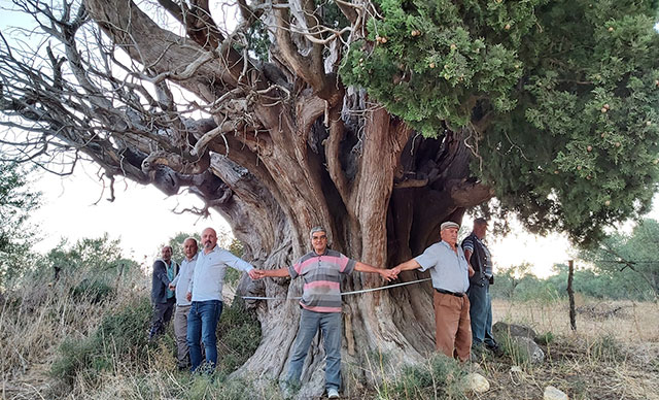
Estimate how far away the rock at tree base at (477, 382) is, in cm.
419.9
